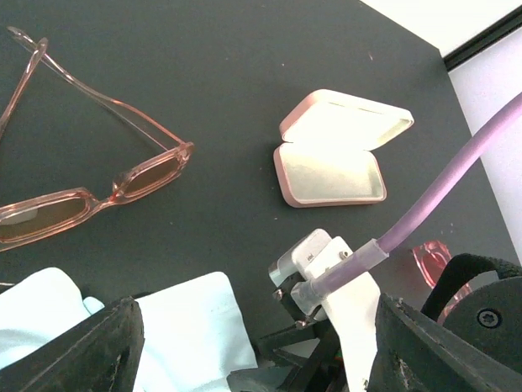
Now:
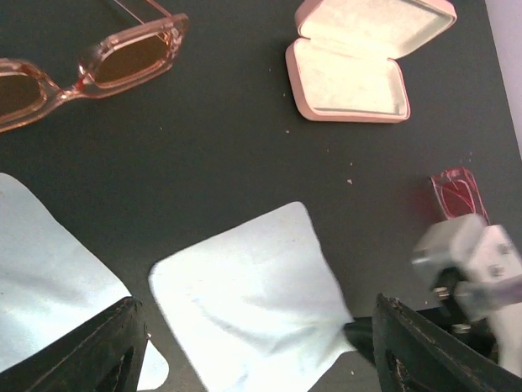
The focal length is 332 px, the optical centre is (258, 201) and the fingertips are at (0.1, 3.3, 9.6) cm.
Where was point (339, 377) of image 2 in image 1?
out of view
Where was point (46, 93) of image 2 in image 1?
[90, 206]
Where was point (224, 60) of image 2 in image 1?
[223, 165]
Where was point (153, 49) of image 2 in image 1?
[168, 166]
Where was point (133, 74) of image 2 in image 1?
[152, 184]
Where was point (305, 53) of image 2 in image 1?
[289, 153]
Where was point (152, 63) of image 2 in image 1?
[166, 174]
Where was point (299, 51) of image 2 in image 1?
[284, 153]
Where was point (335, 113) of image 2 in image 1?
[317, 200]
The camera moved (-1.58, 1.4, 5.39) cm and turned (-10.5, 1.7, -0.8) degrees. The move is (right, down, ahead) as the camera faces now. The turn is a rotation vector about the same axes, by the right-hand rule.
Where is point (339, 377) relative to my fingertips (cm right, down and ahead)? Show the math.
Same point in image 1: out of view, so can't triangulate
Estimated depth ~ 25.9 cm
Right of the camera ~ 6.4 cm
Down from the camera ~ 13.9 cm
Offset = (right, down, depth) - fingertips = (6.4, 13.9, 25.9) - (0.1, 3.3, 9.6) = (6.3, 10.6, 16.3) cm
Between the fingers? no
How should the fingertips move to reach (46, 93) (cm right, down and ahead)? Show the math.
Same point in image 1: (90, 206)
Lens distortion: small
With the camera's turn undone = (90, 206) rotated by (10.5, -1.7, 0.8) degrees = (75, 142)
Parallax in y = 142 - 93 = 49 px
Pixels from centre = 142 - 201 = -59 px
Depth = (focal length * move down - pixels from centre * move ahead) / parallax = (332 * 1.4 - (-59) * 5.39) / 49 = (464.8 - (-318.01)) / 49 = 782.81 / 49 = 16.0 cm
Right of the camera ~ -10.4 cm
Down from the camera ~ -5.3 cm
Offset = (right, down, depth) - fingertips = (-10.4, -5.3, 16.0) - (0.1, 3.3, 9.6) = (-10.5, -8.6, 6.4) cm
Between the fingers? no
